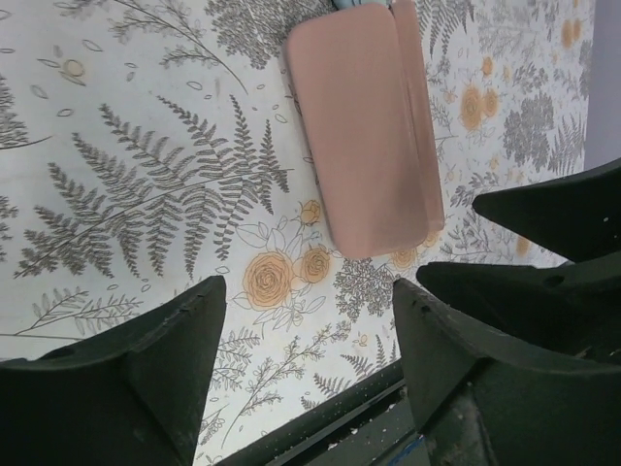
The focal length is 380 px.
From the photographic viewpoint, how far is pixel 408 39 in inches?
9.35

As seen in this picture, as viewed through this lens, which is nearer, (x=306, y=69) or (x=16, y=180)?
(x=16, y=180)

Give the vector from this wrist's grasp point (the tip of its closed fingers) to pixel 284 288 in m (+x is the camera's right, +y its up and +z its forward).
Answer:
(-0.017, -0.018, 0.118)

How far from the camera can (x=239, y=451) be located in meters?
0.259

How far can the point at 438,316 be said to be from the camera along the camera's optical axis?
10.0 centimetres

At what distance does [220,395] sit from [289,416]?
6.6 cm

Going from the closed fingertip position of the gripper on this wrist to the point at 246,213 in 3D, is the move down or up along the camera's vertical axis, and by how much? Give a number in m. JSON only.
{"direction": "up", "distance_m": 0.034}

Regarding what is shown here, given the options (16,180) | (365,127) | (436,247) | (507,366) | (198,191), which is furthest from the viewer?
(436,247)

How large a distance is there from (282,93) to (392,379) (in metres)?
0.277

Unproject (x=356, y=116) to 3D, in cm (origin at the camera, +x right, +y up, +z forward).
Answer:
(2.9, 7.8, 24.5)

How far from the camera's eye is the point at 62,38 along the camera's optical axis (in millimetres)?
172

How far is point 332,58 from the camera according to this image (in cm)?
23.5

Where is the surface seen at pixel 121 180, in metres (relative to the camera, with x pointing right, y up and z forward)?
(-0.098, 0.029, 0.195)

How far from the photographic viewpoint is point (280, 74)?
24.7 centimetres

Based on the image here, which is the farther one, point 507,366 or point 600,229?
point 600,229

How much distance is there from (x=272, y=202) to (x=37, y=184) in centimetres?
12.9

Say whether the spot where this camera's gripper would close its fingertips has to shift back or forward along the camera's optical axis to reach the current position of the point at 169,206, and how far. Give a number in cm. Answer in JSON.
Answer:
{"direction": "forward", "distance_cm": 6.2}

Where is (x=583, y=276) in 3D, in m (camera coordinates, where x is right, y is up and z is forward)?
(0.108, -0.016, 0.149)

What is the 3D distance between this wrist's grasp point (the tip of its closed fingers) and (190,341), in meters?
0.055

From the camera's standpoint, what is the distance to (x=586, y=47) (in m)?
0.583

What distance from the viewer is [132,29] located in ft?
0.622

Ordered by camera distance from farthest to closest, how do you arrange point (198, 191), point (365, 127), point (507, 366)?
1. point (365, 127)
2. point (198, 191)
3. point (507, 366)

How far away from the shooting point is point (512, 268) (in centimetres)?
18.1

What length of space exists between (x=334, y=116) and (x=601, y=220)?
17.6cm

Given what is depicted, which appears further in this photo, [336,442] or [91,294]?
[336,442]

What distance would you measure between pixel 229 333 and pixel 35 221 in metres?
0.124

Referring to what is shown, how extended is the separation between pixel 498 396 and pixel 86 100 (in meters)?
0.205
